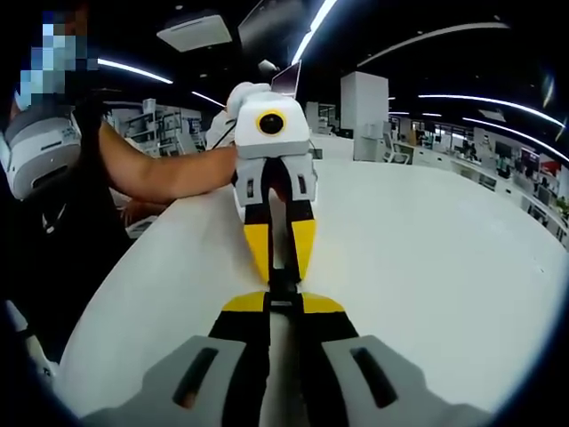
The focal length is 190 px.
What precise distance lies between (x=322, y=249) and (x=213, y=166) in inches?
8.91

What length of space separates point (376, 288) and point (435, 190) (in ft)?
1.388

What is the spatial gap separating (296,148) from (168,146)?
18.530 ft

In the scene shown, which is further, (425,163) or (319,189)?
(425,163)

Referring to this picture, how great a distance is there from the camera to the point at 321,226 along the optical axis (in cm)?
21.6

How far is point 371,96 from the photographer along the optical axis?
3.902 meters

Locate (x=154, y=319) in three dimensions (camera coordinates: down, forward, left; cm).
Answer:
(7.6, 9.1, 9.1)

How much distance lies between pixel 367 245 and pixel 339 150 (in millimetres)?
2099

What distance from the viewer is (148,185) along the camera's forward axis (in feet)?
0.906

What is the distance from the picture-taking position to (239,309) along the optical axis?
0.088m

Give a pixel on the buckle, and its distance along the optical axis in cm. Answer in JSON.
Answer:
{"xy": [284, 286], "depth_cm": 12.6}

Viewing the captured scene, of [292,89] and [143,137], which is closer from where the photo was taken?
[292,89]

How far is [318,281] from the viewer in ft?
0.449

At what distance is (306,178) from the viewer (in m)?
0.173

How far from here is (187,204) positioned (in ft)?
0.923

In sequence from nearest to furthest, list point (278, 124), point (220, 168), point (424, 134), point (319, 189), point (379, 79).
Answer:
point (278, 124), point (220, 168), point (319, 189), point (424, 134), point (379, 79)

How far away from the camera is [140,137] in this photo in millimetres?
4061

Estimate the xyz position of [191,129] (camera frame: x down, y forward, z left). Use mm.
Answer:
(-2785, 5343, 3116)
